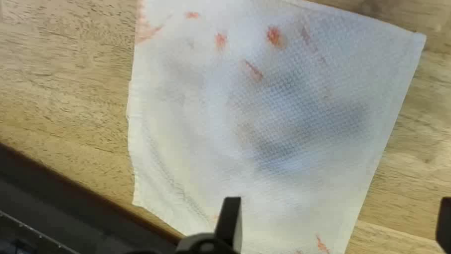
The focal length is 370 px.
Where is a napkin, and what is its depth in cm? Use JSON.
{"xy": [273, 74], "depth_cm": 36.0}
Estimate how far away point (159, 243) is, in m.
0.443
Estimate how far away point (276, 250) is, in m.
0.447
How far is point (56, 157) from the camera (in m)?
0.465
